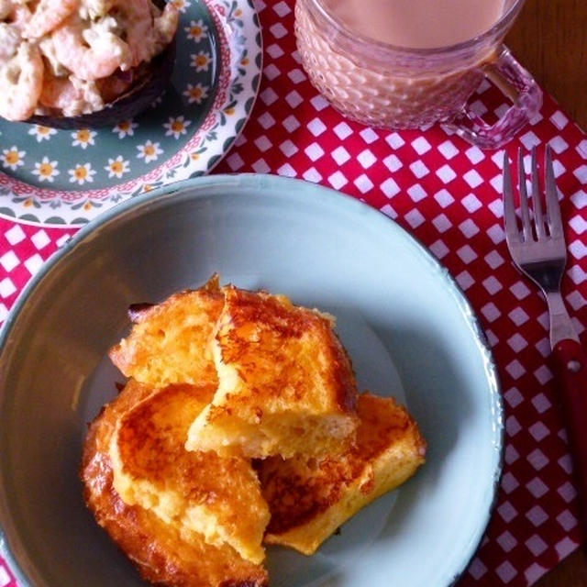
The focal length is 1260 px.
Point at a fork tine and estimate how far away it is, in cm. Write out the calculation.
Pixel: (509, 204)
Edges: (504, 150), (512, 242)
Span in pixels = √((512 - 504)² + (242 - 150)²) = 92 px
Actual span ≈ 4.1 cm
Distance = focal length × actual span / span in pixels = 1260 × 4.1 / 92 = 56.2 cm
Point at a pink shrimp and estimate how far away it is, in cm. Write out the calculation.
Pixel: (90, 50)
Edges: (53, 38), (129, 65)
Span in pixels = √((129 - 53)² + (65 - 38)²) = 81 px
Actual span ≈ 3.5 cm
Distance = focal length × actual span / span in pixels = 1260 × 3.5 / 81 = 54.4 cm
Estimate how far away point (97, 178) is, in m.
0.579
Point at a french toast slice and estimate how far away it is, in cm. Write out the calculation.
Pixel: (186, 473)
Edges: (127, 383), (263, 558)
Span in pixels = √((263 - 127)² + (558 - 383)²) = 222 px
Actual span ≈ 8.6 cm
Distance = focal length × actual span / span in pixels = 1260 × 8.6 / 222 = 48.8 cm
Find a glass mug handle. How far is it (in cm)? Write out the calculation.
Pixel: (513, 116)
Edges: (474, 144), (524, 69)
Span in pixels = √((524 - 474)² + (144 - 69)²) = 90 px
Actual span ≈ 4.0 cm
Distance = focal length × actual span / span in pixels = 1260 × 4.0 / 90 = 56.0 cm
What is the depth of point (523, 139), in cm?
57.9
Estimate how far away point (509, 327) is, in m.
0.556
